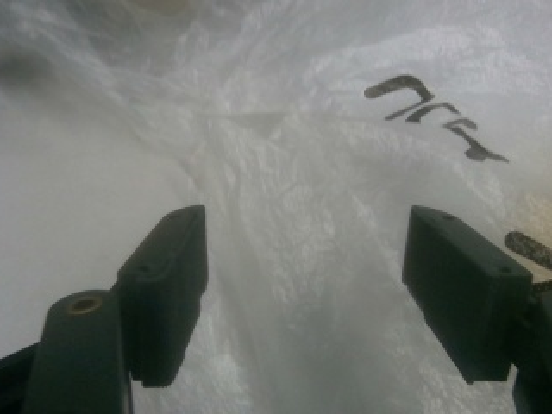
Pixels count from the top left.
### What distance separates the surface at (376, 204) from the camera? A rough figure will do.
16 cm from the camera.

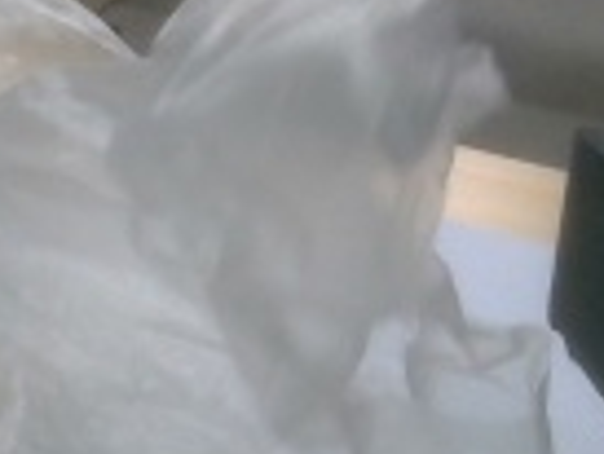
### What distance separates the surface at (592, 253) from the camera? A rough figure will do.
10 cm from the camera.

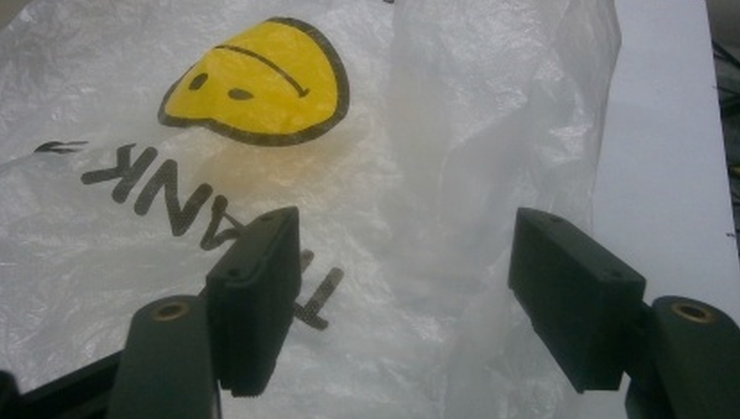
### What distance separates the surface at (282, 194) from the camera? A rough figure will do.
19 cm from the camera.

